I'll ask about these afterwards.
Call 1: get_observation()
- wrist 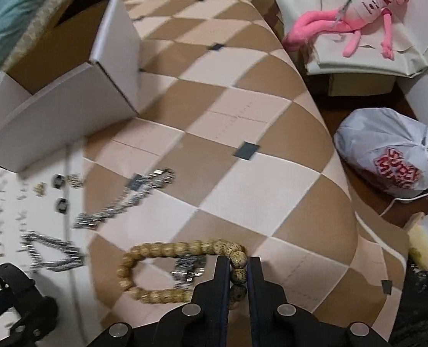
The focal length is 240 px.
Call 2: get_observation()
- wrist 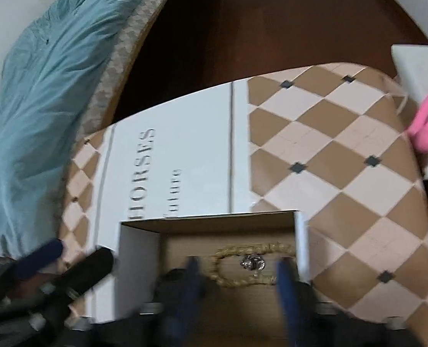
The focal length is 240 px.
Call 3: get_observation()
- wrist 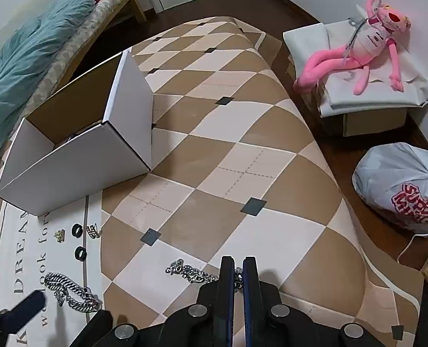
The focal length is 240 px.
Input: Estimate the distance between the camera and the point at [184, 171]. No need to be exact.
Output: roughly 20 cm
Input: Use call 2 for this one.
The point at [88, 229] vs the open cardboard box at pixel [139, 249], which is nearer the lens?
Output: the open cardboard box at pixel [139, 249]
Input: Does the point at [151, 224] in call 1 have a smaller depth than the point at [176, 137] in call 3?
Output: yes
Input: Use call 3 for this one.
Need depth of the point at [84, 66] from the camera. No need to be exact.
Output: roughly 163 cm
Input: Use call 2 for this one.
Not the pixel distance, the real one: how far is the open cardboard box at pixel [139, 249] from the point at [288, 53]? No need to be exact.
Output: roughly 98 cm
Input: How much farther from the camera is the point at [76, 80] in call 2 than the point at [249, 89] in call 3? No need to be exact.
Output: 22 cm
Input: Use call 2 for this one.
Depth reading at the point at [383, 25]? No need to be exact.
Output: roughly 77 cm
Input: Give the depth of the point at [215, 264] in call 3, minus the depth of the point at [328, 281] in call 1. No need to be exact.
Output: 4 cm
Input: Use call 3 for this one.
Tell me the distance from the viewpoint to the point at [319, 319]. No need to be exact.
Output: roughly 10 cm
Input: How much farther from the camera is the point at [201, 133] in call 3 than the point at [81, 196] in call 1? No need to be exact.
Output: 4 cm
